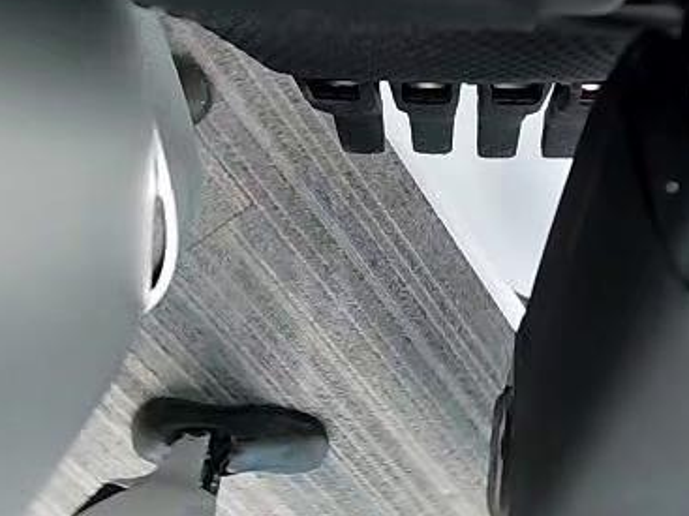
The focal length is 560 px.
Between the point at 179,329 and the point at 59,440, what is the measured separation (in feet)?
1.668

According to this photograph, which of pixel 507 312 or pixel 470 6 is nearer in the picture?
pixel 470 6

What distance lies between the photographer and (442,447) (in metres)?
0.665

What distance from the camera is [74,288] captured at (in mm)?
92

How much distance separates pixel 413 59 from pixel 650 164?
0.048m

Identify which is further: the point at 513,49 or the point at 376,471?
the point at 376,471

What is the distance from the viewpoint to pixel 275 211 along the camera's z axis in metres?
0.584

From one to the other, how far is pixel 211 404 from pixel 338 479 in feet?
0.554

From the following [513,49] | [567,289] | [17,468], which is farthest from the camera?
[17,468]

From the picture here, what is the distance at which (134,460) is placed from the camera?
0.632 m

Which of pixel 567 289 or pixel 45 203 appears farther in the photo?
pixel 45 203

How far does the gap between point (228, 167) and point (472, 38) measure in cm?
51.8

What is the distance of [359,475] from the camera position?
0.663 metres

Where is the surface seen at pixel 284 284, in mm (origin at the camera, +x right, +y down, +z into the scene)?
(-59, 25, 602)

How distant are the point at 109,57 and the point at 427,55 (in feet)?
0.141

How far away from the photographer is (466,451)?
0.670 meters

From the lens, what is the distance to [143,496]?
0.479m

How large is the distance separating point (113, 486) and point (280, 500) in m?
0.208

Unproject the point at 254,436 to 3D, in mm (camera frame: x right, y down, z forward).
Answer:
(-89, 183, 616)

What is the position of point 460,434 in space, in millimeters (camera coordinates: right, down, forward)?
(140, 212, 665)

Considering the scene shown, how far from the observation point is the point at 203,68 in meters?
0.551

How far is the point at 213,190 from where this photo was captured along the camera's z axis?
1.879 feet

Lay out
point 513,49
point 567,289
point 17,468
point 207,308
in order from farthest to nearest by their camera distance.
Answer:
point 207,308 → point 17,468 → point 513,49 → point 567,289
